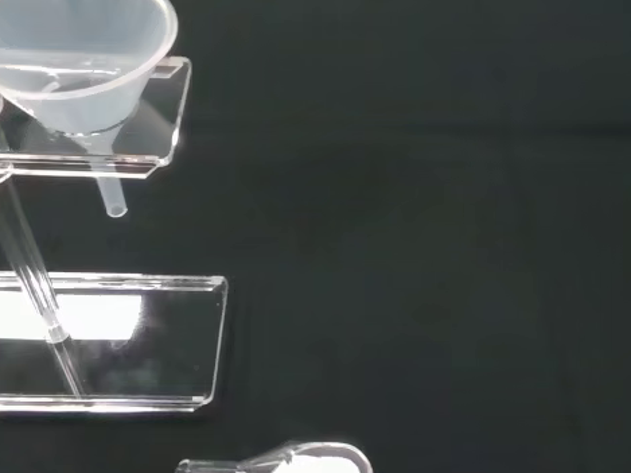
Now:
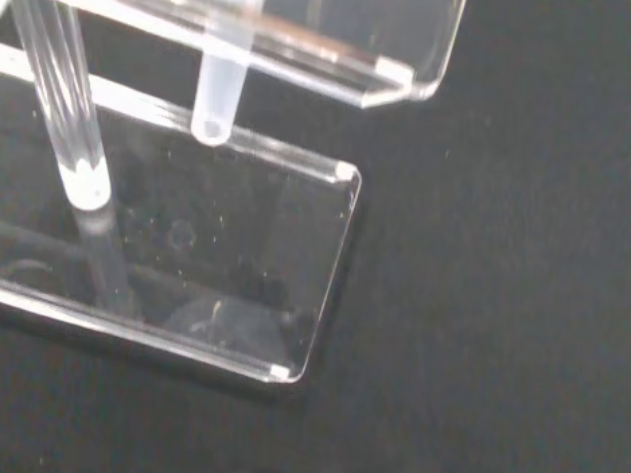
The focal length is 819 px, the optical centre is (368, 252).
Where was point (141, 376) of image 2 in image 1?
[109, 429]
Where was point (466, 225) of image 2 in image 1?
[301, 290]
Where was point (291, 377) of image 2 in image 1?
[205, 400]
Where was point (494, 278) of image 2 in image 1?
[327, 314]
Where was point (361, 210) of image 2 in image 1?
[234, 302]
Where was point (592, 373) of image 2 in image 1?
[403, 350]
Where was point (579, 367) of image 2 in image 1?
[393, 349]
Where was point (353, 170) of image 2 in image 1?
[221, 278]
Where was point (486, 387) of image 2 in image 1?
[335, 376]
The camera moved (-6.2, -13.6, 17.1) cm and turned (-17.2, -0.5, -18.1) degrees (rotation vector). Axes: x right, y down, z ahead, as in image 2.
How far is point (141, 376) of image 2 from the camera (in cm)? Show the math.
Same point in image 1: (109, 429)
Lens distortion: small
With the camera's turn undone = (109, 429) rotated by (17.2, 0.5, 18.1) degrees = (115, 97)
Shift in y = 97 - 376 = -279 px
Pixels from centre = 97 - 252 = -155 px
Depth = (focal length · move down - pixels from centre · move ahead) / shift = (819 · (-13.6) - (-155) · 17.1) / (-279) = (-11138.4 - (-2650.5)) / (-279) = -8487.9 / (-279) = 30.4 cm
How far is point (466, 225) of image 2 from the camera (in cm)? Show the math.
Same point in image 1: (301, 290)
Lens distortion: small
With the camera's turn undone = (301, 290) rotated by (17.2, 0.5, 18.1) degrees = (337, 21)
Shift in y = 21 - 225 = -204 px
Pixels from centre = 21 - 252 = -231 px
Depth = (focal length · move down - pixels from centre · move ahead) / shift = (819 · (-13.6) - (-231) · 17.1) / (-204) = (-11138.4 - (-3950.1)) / (-204) = -7188.3 / (-204) = 35.2 cm
